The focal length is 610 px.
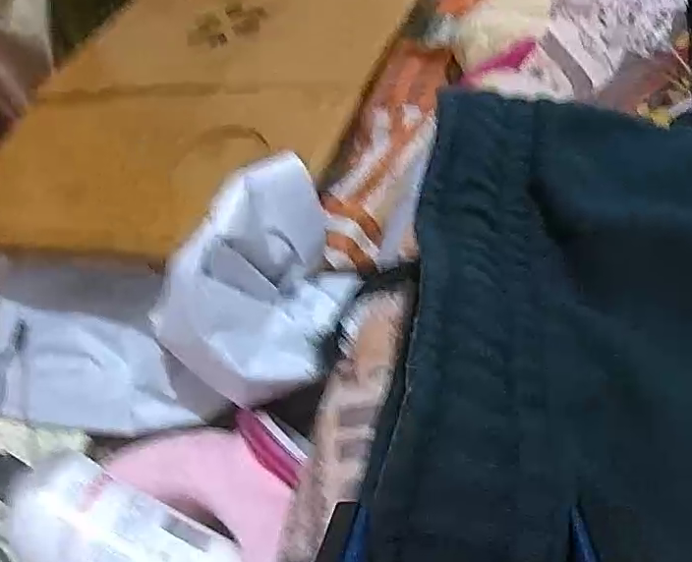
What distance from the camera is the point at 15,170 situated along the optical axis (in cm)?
44.5

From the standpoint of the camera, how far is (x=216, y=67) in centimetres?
46.9

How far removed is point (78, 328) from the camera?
437 mm

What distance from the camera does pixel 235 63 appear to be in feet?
1.54

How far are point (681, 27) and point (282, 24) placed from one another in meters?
0.33

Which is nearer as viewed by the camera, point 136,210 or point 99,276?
point 136,210

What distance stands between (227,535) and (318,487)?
6.01 inches

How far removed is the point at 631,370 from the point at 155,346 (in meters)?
0.36

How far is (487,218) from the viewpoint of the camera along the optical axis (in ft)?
0.53

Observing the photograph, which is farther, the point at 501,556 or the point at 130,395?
the point at 130,395

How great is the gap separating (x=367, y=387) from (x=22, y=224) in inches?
13.17

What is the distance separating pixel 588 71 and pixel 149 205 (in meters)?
0.28

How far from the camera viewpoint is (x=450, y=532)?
0.10 metres

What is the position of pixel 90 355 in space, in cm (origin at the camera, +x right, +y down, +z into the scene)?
(-19.4, 4.9, 42.5)

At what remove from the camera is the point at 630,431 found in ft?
0.39

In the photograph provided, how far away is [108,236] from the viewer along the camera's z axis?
36.9 centimetres

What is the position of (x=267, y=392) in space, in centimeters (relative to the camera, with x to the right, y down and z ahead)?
(-4.1, 5.6, 30.7)

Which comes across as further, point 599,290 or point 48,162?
point 48,162

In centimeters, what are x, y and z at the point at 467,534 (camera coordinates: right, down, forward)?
(2.1, 4.6, 10.0)

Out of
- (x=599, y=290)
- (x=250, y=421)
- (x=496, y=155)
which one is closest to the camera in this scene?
(x=599, y=290)

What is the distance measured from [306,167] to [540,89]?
5.90 inches

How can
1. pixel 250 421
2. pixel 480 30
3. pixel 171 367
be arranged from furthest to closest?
1. pixel 480 30
2. pixel 171 367
3. pixel 250 421

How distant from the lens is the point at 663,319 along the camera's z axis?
0.443 feet
